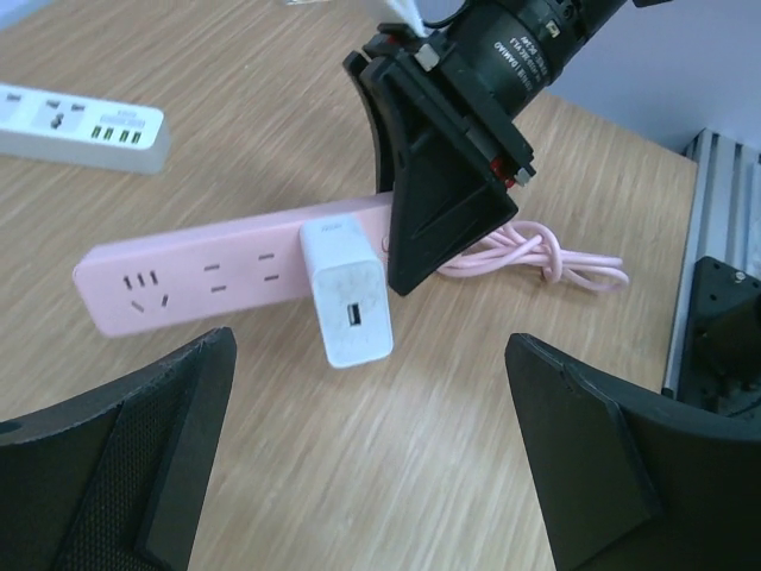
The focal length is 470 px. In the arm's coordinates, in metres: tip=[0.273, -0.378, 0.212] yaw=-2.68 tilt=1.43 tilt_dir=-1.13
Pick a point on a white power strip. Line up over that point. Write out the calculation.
White power strip: at (45, 125)
Going straight down, the gripper lands at: (334, 464)
Offset right in the picture ~ -0.245 m
Offset up in the picture ~ 0.242 m
Picture right, in the arm's axes = (cos(yaw), sin(yaw)) = (cos(-2.68), sin(-2.68)) = (-0.895, -0.445)
Picture up, in the arm's axes = (-sin(yaw), cos(yaw)) = (0.445, -0.895)
Move = offset right * picture right + offset up * picture up = -0.245 * (-0.895, -0.445) + 0.242 * (0.445, -0.895) = (0.327, -0.108) m
Target = tip + move = (0.273, -0.378) + (0.327, -0.108) = (0.600, -0.486) m
Length of the move = sqrt(0.327**2 + (-0.108)**2) = 0.344 m
Lined up before the move (within 0.02 m)? 0.344 >= 0.02, so no
